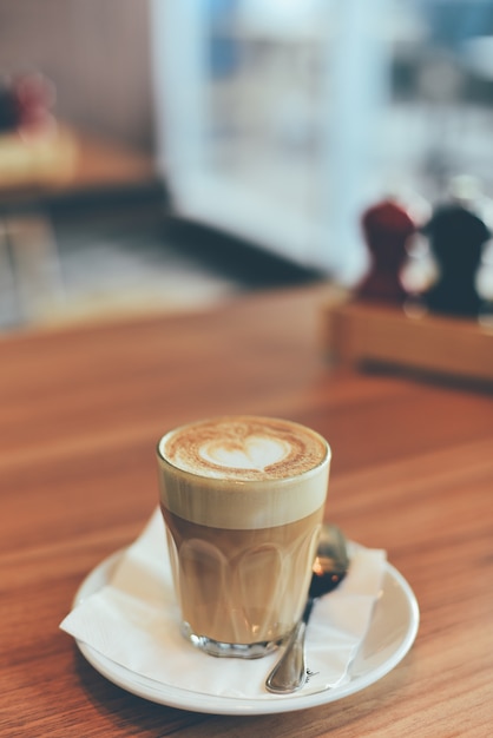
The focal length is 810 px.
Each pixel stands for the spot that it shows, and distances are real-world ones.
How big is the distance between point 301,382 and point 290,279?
10.2 feet

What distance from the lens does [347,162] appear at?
350cm

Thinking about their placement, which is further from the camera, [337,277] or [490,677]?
[337,277]

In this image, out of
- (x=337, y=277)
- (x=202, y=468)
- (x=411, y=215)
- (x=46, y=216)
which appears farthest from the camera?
(x=46, y=216)

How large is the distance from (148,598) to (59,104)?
5.14 metres

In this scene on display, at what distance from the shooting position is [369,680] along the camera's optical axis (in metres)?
0.44

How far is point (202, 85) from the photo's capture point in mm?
5094

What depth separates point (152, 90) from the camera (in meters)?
5.32

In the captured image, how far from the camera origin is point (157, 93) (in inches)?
210

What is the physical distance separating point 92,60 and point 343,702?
17.4 ft

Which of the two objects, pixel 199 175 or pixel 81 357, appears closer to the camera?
pixel 81 357

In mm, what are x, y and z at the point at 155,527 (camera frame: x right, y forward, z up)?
(-68, 598, -118)

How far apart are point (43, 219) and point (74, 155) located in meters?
1.71

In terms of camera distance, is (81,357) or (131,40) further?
(131,40)

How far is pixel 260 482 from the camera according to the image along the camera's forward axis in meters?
0.45

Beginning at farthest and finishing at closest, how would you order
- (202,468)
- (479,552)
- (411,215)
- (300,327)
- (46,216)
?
(46,216) → (300,327) → (411,215) → (479,552) → (202,468)

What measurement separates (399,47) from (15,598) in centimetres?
316

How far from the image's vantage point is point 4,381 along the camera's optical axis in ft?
3.14

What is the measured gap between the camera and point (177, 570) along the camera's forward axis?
51 cm

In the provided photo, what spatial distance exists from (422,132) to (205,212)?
1940 millimetres

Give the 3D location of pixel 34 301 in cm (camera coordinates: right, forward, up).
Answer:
(-82, 312, 26)

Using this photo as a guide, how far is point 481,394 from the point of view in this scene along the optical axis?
92 centimetres

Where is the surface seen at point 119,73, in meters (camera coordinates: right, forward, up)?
(-0.83, 5.26, 1.93)
